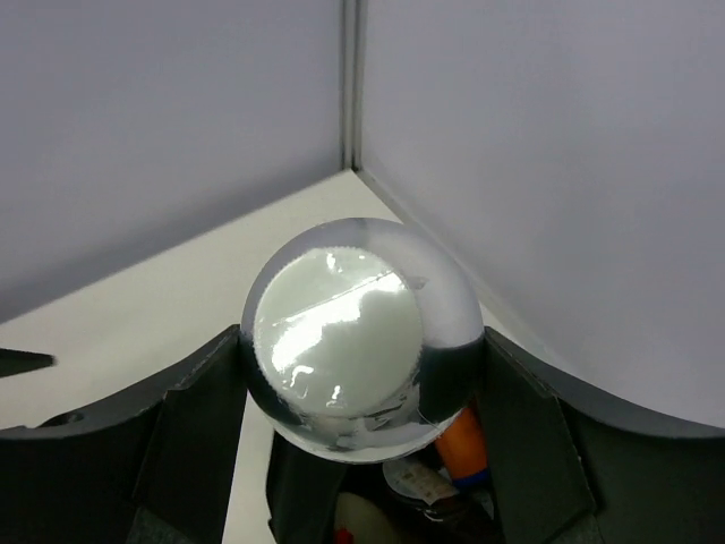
> Given point (397,353) and point (640,382), return the one farther from the camera.
point (640,382)
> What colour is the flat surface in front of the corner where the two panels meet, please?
Off-white
> i need the depth for point (281,357)
105mm
> camera to point (170,444) distance pls
86mm
> Depth to the spot seen at (351,329), please.
104mm
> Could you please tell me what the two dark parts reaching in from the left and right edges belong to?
A gripper
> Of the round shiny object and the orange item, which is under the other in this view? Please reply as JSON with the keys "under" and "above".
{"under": "orange item", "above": "round shiny object"}
